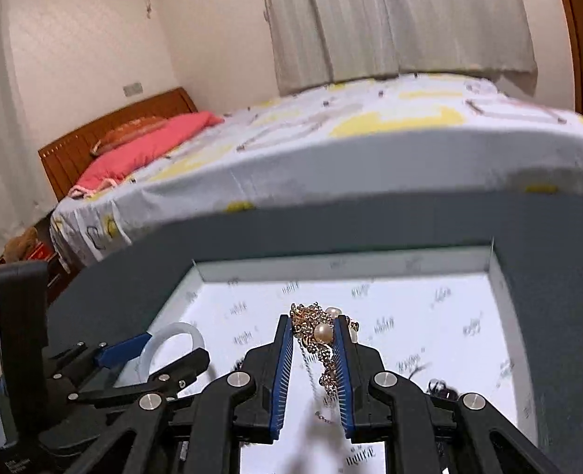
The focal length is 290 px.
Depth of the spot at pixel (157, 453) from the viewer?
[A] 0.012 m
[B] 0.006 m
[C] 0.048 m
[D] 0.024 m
C
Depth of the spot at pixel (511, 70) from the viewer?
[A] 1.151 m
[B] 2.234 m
A
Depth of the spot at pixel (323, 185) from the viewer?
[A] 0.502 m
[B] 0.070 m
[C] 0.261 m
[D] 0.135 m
A
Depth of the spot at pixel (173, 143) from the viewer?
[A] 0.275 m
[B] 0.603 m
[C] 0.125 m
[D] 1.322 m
D
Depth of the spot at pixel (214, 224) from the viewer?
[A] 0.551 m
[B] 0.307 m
A
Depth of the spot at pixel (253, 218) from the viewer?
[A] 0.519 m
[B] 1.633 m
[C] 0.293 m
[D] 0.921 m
A
